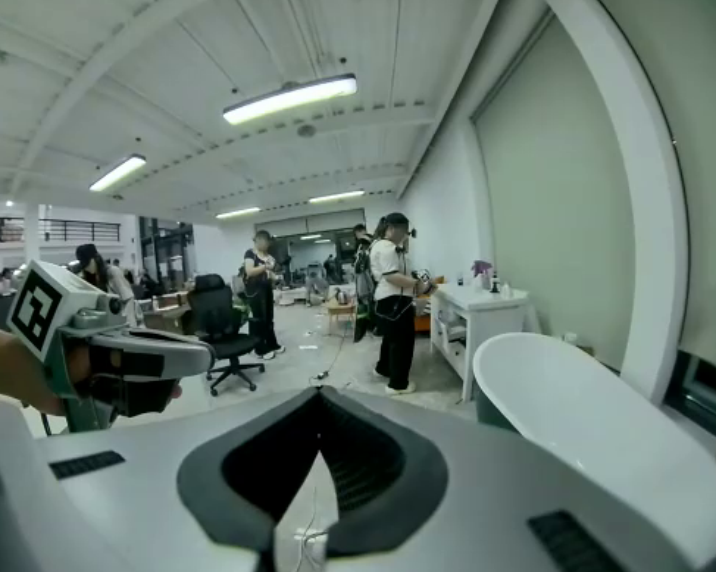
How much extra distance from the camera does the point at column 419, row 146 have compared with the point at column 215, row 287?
approx. 93 centimeters
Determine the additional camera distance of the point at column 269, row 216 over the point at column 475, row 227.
approx. 227 centimeters
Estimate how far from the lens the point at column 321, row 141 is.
approx. 284 centimeters
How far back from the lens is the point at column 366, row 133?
approx. 276 centimeters
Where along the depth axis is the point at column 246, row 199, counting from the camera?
approx. 421 centimeters
